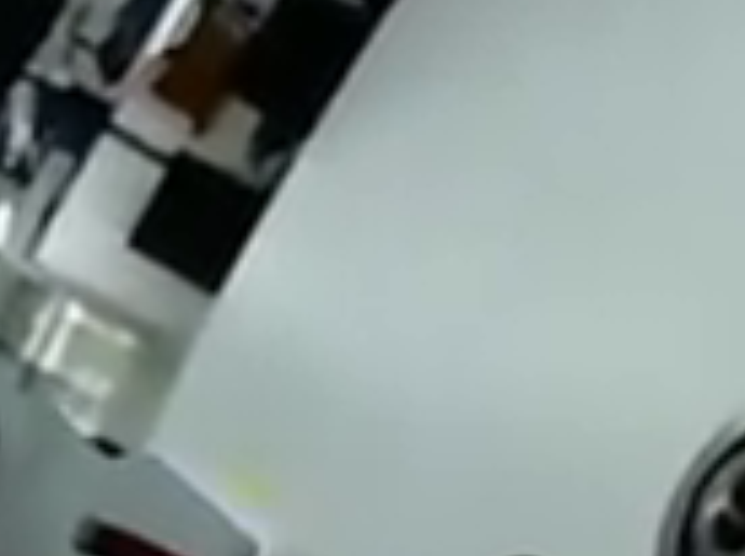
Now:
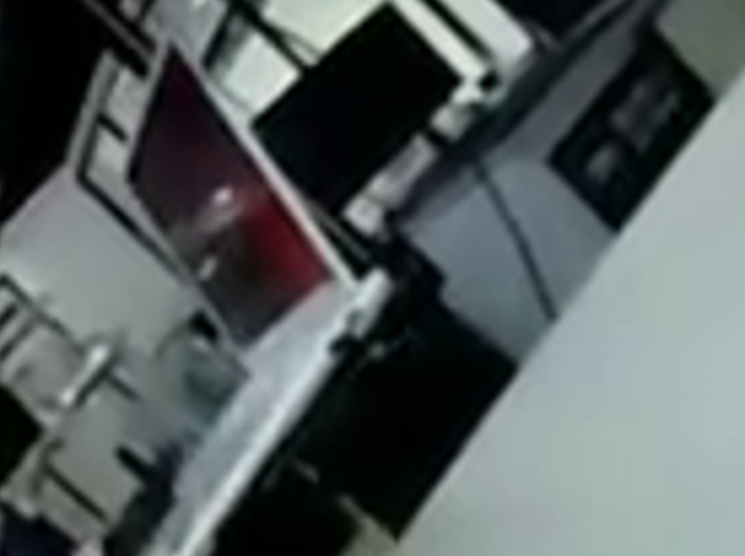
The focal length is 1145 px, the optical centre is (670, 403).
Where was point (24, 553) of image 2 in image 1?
[61, 124]
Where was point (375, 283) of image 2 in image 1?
out of view
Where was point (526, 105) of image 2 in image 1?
out of view
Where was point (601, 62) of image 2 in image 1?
out of view
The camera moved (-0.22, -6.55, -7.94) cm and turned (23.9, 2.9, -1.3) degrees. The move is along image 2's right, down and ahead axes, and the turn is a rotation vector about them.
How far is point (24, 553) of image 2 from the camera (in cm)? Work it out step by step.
In image 1: (61, 124)
Lens distortion: too large to triangulate
Estimated depth ~ 362.7 cm
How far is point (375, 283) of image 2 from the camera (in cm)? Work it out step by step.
In image 1: out of view, so can't triangulate
Estimated depth ~ 76.8 cm
